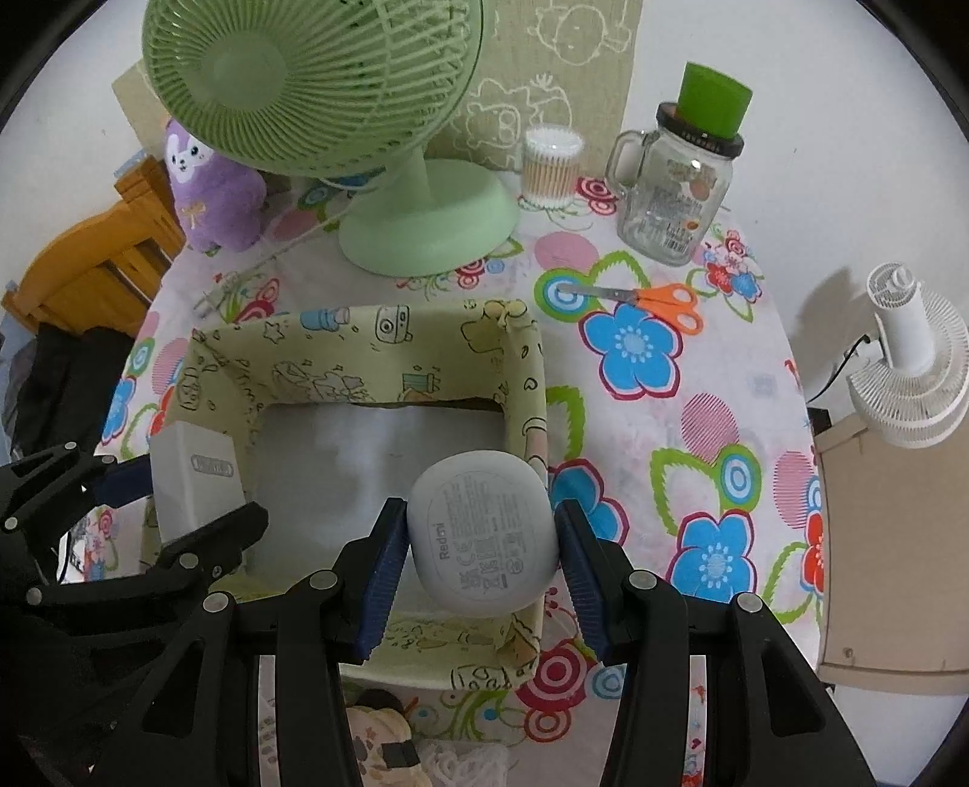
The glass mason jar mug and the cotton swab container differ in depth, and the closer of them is the glass mason jar mug.
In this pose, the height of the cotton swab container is 7.3 centimetres.
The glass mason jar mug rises 13.3 centimetres from the table.
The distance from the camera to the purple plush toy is 26.8 centimetres.
